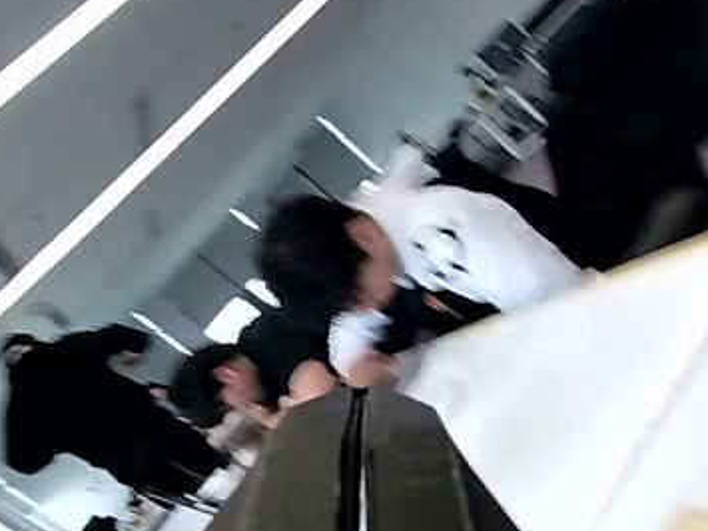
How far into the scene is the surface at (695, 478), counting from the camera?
I'd say 345 mm.
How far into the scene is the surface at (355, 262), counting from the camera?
I'd say 952 mm.
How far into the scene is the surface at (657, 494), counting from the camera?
I'd say 358 mm.
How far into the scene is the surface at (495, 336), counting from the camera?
I'd say 835 mm.
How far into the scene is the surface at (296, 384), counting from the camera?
I'd say 1441 mm.
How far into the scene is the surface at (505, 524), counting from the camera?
I'd say 61 mm.
